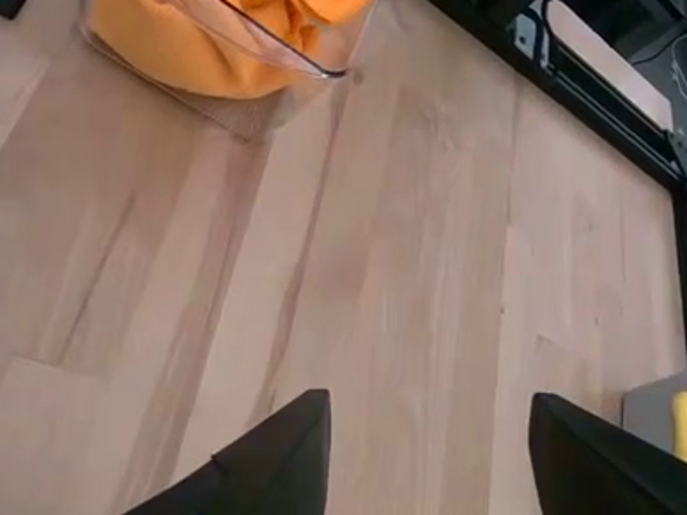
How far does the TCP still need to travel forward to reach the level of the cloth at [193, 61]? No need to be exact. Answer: Something like 28 centimeters.
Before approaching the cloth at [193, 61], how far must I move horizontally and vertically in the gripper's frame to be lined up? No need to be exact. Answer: It's 12 centimeters to the left and 8 centimeters up.
